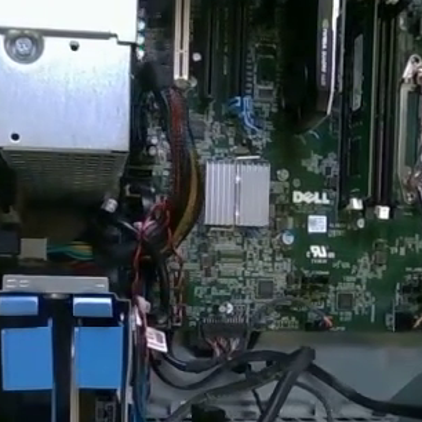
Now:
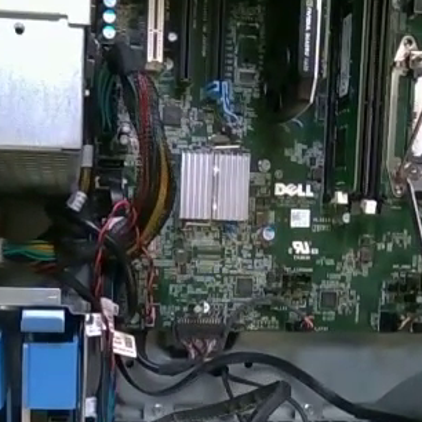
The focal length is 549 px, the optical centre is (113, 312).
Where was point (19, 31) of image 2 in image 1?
[74, 48]
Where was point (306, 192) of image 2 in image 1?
[323, 199]
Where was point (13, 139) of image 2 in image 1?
[68, 143]
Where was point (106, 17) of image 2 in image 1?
[138, 39]
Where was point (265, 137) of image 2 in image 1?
[283, 148]
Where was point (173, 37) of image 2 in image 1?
[197, 57]
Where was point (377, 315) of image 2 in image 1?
[391, 315]
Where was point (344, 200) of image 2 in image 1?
[358, 206]
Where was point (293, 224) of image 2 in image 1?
[310, 229]
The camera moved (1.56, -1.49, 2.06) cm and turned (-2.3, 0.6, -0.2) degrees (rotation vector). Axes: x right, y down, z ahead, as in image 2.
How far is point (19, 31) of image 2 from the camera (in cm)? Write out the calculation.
Match in image 1: (74, 48)
Lens distortion: small
Corrected for the turn = (74, 48) rotated by (2.3, -0.6, 0.2) degrees = (68, 20)
Parallax in x = 68 - 19 = 49 px
Pixels from centre = 68 - 113 = -45 px
Depth = (focal length · move right - pixels from centre · move ahead) / parallax = (549 · 1.56 - (-45) · 2.06) / 49 = (856.44 - (-92.7)) / 49 = 949.14 / 49 = 19.4 cm
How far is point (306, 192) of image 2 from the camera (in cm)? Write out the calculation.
Match in image 1: (323, 199)
Lens distortion: small
Corrected for the turn = (323, 199) rotated by (2.3, -0.6, 0.2) degrees = (319, 177)
Parallax in y = 177 - 192 = -15 px
Pixels from centre = 177 - 312 = -135 px
Depth = (focal length · move down - pixels from centre · move ahead) / parallax = (549 · (-1.49) - (-135) · 2.06) / (-15) = (-818.01 - (-278.1)) / (-15) = -539.91 / (-15) = 36.0 cm
